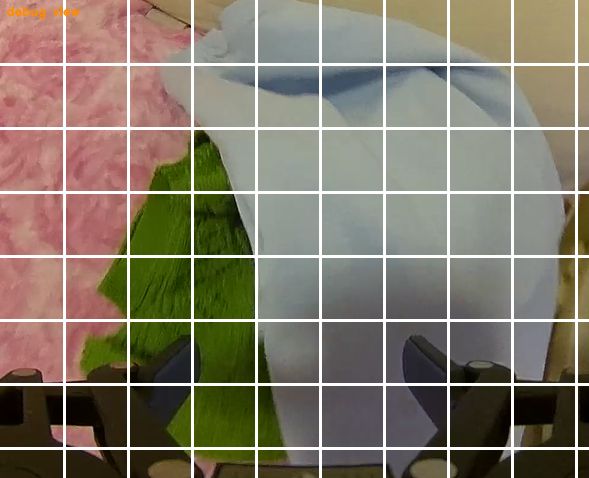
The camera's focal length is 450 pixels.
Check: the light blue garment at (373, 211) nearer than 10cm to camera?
no
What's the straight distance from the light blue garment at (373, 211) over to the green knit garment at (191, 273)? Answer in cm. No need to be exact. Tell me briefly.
Estimated: 13cm.
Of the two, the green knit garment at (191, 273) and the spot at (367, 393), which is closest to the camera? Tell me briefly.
It looks like the spot at (367, 393) is nearer.
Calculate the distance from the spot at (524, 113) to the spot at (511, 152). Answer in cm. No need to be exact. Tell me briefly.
roughly 4cm
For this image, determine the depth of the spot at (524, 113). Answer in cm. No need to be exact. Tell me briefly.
Depth: 26cm.
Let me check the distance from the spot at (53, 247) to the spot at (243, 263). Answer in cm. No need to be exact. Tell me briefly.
It's about 14cm.
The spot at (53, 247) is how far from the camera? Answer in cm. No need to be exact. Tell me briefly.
It's 29cm away.
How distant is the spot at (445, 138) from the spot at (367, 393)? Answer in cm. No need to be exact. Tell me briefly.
Roughly 16cm in a straight line.
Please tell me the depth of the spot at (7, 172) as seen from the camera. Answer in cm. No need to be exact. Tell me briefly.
The spot at (7, 172) sits about 29cm away.
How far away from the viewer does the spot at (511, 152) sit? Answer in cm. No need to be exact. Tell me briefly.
26cm or so.
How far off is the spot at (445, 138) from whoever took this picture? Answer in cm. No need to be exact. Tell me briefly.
Roughly 26cm from the viewpoint.
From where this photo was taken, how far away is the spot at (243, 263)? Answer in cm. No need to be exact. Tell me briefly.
About 28cm from the camera.
